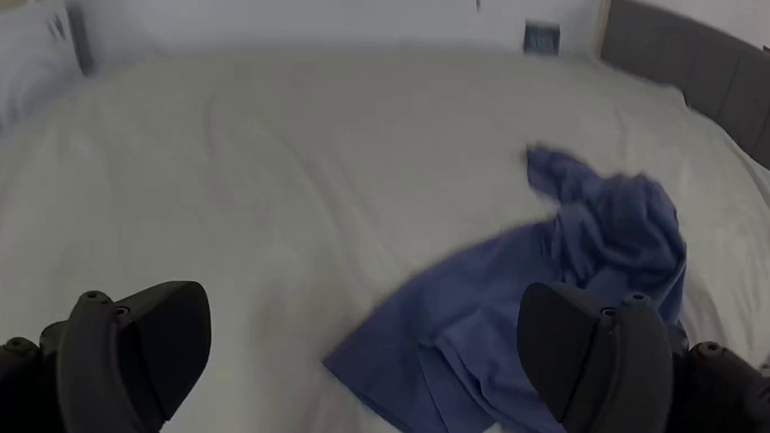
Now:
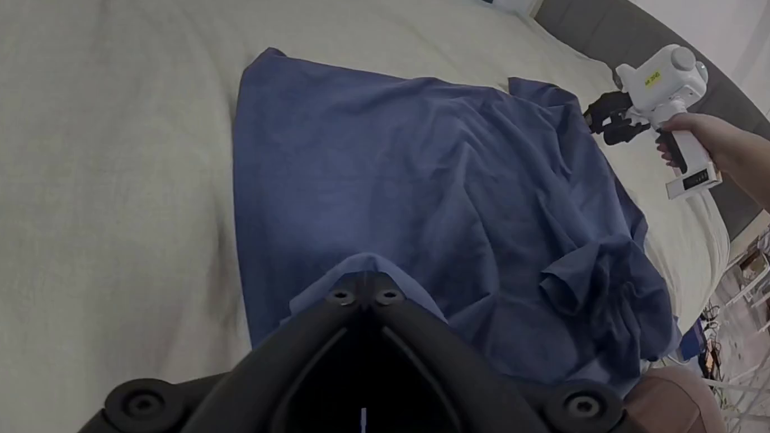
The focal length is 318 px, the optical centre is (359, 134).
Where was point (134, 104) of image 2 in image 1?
[265, 243]
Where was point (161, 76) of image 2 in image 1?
[282, 214]
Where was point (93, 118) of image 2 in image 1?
[231, 258]
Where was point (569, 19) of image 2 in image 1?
[632, 48]
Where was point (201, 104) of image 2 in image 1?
[322, 237]
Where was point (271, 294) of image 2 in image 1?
[401, 387]
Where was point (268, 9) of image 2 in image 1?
[357, 126]
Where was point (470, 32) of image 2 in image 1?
[542, 98]
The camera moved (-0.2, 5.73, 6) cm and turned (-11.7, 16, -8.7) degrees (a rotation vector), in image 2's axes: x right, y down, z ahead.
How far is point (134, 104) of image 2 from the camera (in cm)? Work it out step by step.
In image 1: (265, 243)
Lens distortion: too large to triangulate
Estimated depth ≈ 23.5 cm
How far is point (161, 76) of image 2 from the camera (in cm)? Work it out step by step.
In image 1: (282, 214)
Lens distortion: too large to triangulate
Estimated depth ≈ 26.9 cm
